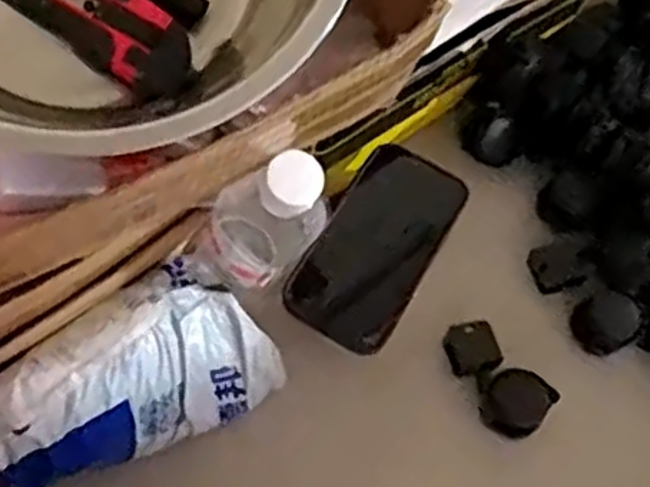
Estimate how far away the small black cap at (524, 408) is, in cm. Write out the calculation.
Edge pixels: (480, 384), (539, 428)
True size ~ 5.3 cm
Size in pixels = sqrt((539 - 480)**2 + (428 - 384)**2) = 74 px
Focal length ~ 860 px
Depth = focal length * true size / size in pixels = 860 * 5.3 / 74 = 61.6 cm
